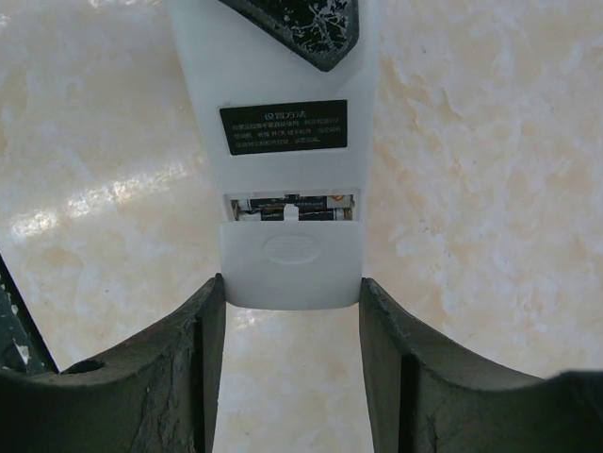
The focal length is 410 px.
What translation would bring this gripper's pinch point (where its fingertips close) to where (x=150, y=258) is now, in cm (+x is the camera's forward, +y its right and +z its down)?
(11.2, -9.4, -0.1)

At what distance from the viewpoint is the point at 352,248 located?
139mm

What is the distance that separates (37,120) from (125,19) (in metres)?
0.079

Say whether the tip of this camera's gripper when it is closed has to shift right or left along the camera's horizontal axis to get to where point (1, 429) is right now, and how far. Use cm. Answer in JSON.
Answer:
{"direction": "left", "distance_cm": 2.5}

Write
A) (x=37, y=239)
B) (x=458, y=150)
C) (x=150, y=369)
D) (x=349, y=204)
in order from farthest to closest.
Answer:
(x=458, y=150) → (x=37, y=239) → (x=349, y=204) → (x=150, y=369)

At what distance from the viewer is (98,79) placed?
0.794 ft

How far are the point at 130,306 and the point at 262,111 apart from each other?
20.1cm

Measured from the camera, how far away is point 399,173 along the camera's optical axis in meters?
0.286

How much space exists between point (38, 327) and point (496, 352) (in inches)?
12.98

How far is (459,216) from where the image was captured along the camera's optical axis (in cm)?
30.0

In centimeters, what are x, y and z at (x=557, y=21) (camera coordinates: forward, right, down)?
(29.5, 18.8, -15.0)

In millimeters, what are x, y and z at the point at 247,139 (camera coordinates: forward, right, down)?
(114, -15, -24)

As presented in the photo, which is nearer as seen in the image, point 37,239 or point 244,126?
point 244,126

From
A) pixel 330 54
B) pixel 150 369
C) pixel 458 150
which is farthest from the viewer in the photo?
pixel 458 150

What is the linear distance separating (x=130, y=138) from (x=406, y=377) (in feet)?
0.749

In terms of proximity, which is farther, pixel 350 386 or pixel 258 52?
pixel 350 386

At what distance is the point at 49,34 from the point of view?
23.4 cm

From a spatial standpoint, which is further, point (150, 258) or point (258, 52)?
point (150, 258)

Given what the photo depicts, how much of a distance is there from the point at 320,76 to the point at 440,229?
0.727 feet

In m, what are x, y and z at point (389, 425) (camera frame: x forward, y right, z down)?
(0.091, 0.020, 0.045)

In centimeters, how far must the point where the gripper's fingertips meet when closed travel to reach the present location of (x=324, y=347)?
15.9

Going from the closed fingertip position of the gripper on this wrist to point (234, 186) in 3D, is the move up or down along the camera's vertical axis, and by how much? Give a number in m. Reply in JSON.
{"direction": "up", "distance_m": 0.034}

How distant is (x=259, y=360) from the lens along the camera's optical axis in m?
0.285

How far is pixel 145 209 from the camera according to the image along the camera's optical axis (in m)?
0.257

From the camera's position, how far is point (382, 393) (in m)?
0.099

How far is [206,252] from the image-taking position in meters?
0.267

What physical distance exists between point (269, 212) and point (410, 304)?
20.0 centimetres
